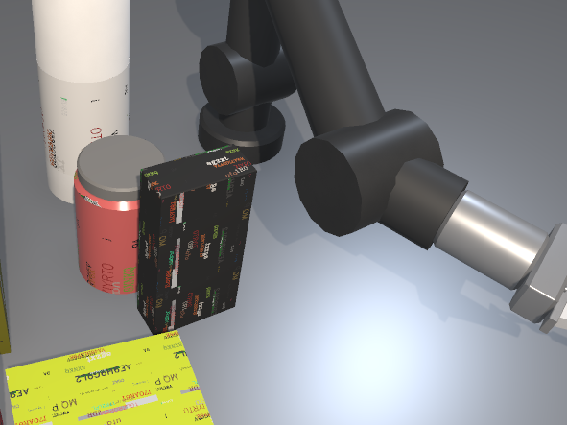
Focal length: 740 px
Query: What's the distance from my viewpoint to the surface at (123,364)?
(a) 91.3 centimetres (b) 138.2 centimetres (c) 60.4 centimetres
Result: c
Query: What's the camera's distance to the box at (192,236)?
(a) 59.8 centimetres (b) 94.3 centimetres
Result: a
Query: What's the length of the vector from the box at (192,236) to the surface at (165,277)?
(a) 8.4 centimetres (b) 4.6 centimetres (c) 15.5 centimetres (d) 2.5 centimetres
Result: b
Query: Looking at this photo, what's the depth of the surface at (78,215)?
(a) 115.0 centimetres (b) 205.1 centimetres (c) 64.4 centimetres
Result: c
